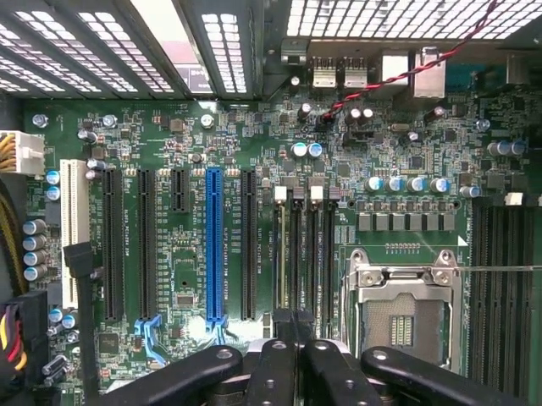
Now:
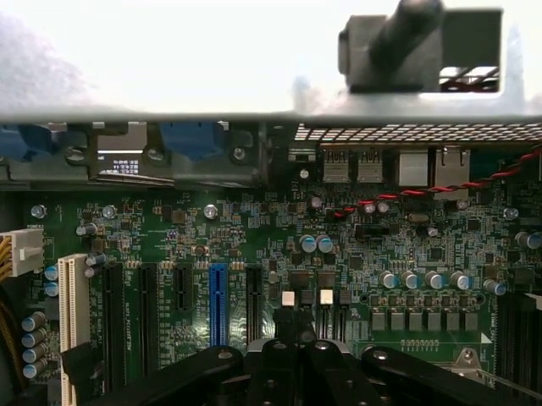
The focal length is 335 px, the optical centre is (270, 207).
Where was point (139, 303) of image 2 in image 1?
[138, 207]
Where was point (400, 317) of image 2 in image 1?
[385, 219]
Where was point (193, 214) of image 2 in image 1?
[190, 123]
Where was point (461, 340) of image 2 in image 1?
[440, 243]
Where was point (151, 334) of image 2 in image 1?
[149, 238]
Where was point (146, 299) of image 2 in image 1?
[145, 201]
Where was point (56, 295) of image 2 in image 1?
[57, 198]
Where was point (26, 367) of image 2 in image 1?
[27, 269]
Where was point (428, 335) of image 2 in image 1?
[410, 238]
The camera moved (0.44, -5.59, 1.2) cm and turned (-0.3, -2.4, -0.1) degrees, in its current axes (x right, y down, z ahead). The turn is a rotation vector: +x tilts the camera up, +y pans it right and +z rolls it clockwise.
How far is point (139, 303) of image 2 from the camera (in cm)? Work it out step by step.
In image 1: (138, 207)
Lens distortion: small
Corrected for the turn = (138, 207) rotated by (0.3, 2.4, 0.1) degrees = (154, 205)
Parallax in y = 205 - 303 = -98 px
Pixels from centre = 205 - 207 = -2 px
Depth = (focal length × move down - pixels from centre × move ahead) / parallax = (335 × (-5.59) - (-2) × 1.2) / (-98) = (-1872.65 - (-2.4)) / (-98) = -1870.25 / (-98) = 19.1 cm
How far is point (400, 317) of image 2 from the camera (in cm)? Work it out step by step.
In image 1: (385, 219)
Lens distortion: small
Corrected for the turn = (385, 219) rotated by (0.3, 2.4, 0.1) degrees = (401, 218)
Parallax in y = 218 - 317 = -99 px
Pixels from centre = 218 - 207 = 11 px
Depth = (focal length × move down - pixels from centre × move ahead) / parallax = (335 × (-5.59) - 11 × 1.2) / (-99) = (-1872.65 - 13.2) / (-99) = -1885.85 / (-99) = 19.0 cm
